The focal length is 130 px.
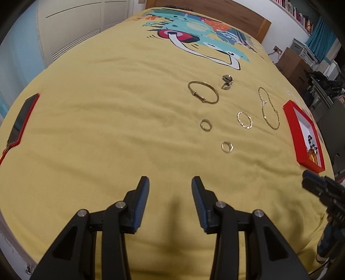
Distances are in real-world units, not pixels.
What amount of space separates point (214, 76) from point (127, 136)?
0.26m

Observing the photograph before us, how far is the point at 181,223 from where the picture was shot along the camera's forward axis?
139mm

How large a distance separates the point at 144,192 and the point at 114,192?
6.6cm

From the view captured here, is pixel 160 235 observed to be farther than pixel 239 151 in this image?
No

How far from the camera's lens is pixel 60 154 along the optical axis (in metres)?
0.15

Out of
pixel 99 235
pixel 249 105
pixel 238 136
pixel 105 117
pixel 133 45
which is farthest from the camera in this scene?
pixel 133 45

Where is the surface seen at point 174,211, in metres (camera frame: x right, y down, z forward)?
(0.005, 0.080, 0.144)

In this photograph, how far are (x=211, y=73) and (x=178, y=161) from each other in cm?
25.7

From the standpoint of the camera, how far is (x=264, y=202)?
165 mm

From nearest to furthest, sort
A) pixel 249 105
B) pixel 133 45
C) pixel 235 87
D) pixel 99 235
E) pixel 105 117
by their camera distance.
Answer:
1. pixel 99 235
2. pixel 105 117
3. pixel 249 105
4. pixel 235 87
5. pixel 133 45

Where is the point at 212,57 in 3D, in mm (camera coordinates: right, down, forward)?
(138, -287, 349)

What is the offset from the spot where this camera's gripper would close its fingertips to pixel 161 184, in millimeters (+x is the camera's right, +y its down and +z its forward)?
(-11, 14, 27)

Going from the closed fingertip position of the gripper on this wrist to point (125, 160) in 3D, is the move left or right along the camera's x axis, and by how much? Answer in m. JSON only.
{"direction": "left", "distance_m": 0.057}

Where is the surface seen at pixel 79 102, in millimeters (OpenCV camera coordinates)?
(-168, -78, 193)

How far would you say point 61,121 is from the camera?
17.2cm

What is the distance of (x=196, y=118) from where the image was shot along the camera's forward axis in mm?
213

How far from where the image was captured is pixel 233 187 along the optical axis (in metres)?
0.17

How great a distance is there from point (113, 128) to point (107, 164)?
0.06 metres

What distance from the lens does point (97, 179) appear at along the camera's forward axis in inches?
5.67

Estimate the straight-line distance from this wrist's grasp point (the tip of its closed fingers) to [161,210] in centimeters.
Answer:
4.6

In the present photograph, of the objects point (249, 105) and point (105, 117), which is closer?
point (105, 117)

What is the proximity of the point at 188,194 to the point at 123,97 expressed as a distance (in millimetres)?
186

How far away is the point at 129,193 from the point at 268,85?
52.0cm

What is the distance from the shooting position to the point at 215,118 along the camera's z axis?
22.1cm

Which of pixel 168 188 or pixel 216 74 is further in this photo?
pixel 216 74

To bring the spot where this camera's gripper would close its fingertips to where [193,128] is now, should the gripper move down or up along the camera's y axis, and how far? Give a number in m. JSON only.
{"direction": "up", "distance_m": 0.062}

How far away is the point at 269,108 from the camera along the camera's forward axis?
27.9cm
